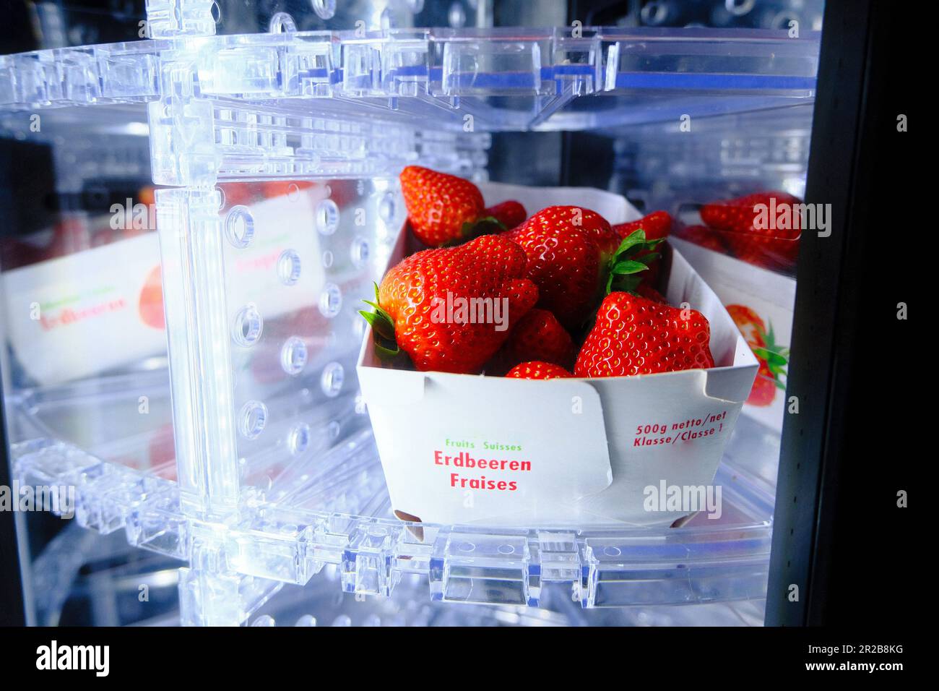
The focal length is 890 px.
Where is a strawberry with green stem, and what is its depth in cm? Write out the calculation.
Location: (456, 293)
Opposite edges: (375, 338), (524, 271)
Apparent size = √((524 - 375)² + (338 - 271)²) = 163 px
Actual size ≈ 5.8 cm
Depth = focal length × actual size / apparent size = 890 × 5.8 / 163 = 31.7 cm
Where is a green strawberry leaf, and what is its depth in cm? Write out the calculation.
Location: (381, 329)
Opposite edges: (374, 284), (391, 358)
Apparent size = √((391 - 374)² + (358 - 284)²) = 76 px
Actual size ≈ 2.7 cm
Depth = focal length × actual size / apparent size = 890 × 2.7 / 76 = 31.6 cm
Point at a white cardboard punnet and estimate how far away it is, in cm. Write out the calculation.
Location: (557, 421)
Opposite edges: (381, 454), (752, 381)
Apparent size = √((752 - 381)² + (454 - 381)²) = 378 px
Actual size ≈ 12.6 cm
Depth = focal length × actual size / apparent size = 890 × 12.6 / 378 = 29.7 cm
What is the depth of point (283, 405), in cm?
36.9
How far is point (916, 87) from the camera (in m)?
0.236
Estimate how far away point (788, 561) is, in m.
0.268
